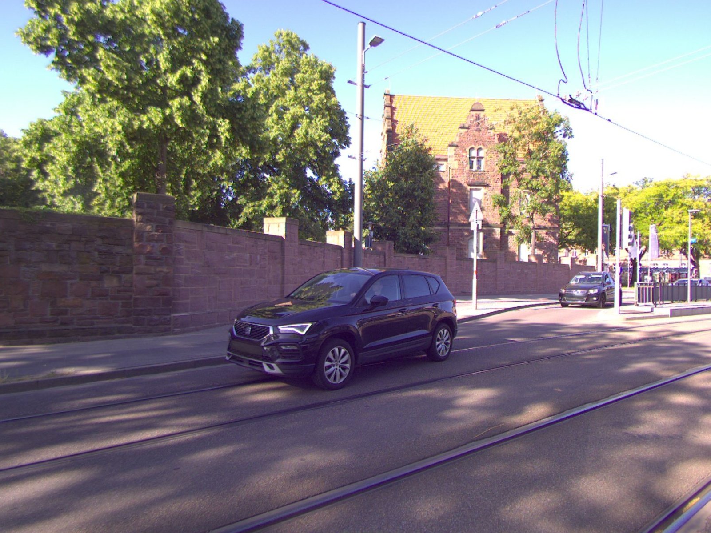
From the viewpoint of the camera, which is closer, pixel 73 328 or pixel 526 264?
pixel 73 328

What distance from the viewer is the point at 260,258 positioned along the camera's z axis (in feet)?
39.3

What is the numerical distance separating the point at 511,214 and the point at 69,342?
37552mm

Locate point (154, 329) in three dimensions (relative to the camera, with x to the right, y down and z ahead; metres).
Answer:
(-4.07, 1.22, 8.95)

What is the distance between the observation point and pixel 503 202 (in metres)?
39.5

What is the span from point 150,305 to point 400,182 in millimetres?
18443

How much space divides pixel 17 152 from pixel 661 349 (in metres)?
21.2

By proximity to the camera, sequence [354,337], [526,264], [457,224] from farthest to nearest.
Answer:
[457,224] > [526,264] > [354,337]

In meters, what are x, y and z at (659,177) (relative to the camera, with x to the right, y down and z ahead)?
(34.37, -9.67, 48.77)

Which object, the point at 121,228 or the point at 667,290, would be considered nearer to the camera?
the point at 121,228

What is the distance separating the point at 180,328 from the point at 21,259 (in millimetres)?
2960

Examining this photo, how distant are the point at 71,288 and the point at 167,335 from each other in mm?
1887

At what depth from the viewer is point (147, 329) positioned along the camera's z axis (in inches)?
351

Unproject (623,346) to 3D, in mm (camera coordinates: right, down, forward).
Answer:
(5698, 1629, 9156)

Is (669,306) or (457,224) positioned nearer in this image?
(669,306)

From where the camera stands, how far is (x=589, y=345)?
29.6ft

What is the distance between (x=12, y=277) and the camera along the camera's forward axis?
7.83m

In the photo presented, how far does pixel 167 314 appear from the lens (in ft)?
29.7

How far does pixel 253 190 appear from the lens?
3368cm

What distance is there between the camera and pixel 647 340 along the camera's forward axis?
9.84 meters

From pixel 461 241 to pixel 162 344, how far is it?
125ft

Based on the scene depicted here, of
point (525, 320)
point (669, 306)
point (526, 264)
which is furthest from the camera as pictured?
point (526, 264)

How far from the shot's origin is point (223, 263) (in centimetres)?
1062
